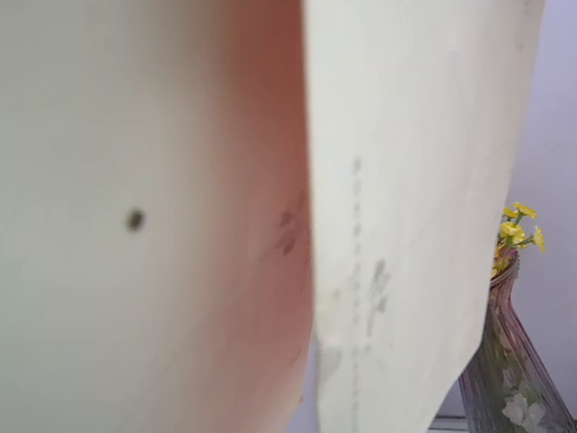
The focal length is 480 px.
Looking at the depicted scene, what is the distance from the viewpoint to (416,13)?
0.211 ft

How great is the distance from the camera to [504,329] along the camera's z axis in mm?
419

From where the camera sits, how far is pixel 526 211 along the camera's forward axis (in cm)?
40.3

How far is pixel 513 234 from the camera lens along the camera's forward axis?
399mm

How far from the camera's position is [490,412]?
43.5 centimetres

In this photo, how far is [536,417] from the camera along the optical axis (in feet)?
1.377

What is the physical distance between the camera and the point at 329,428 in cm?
7.6

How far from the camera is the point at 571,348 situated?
51.2 centimetres

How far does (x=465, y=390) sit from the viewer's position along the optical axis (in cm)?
45.1
